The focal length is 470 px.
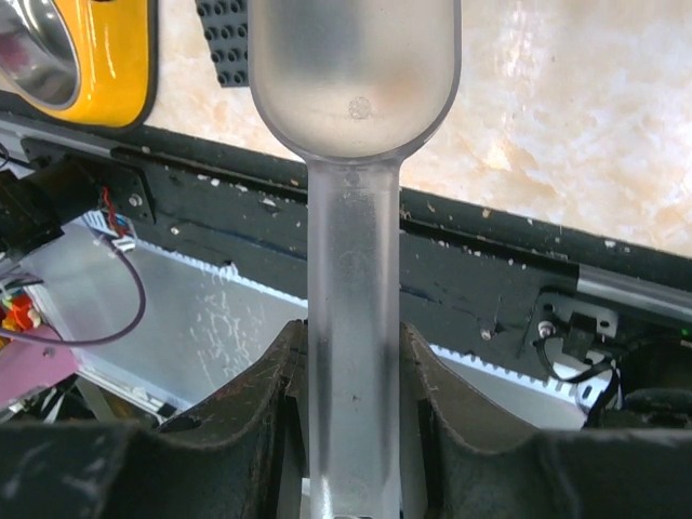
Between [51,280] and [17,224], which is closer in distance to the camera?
[17,224]

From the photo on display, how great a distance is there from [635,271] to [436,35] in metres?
0.28

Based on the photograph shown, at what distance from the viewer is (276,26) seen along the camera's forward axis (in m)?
0.11

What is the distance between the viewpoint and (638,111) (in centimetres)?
25.5

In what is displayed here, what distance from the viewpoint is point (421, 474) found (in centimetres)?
7.5

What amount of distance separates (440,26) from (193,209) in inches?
16.70

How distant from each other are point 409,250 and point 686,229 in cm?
19.4

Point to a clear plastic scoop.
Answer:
[355, 65]

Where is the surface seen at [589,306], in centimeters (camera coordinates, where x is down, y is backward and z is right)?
(3.5, -33.3, 17.9)

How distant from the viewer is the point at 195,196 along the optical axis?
488 millimetres

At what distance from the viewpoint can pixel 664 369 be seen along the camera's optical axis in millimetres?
284

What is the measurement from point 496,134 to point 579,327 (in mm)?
161

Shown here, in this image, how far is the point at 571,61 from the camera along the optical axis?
0.26m

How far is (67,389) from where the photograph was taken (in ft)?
4.16

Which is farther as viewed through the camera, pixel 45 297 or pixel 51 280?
pixel 45 297

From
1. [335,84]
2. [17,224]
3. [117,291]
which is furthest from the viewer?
[117,291]

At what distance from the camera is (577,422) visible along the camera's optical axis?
16.06 inches

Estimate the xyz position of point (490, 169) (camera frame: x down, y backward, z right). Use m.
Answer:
(-0.062, -0.319, 0.100)
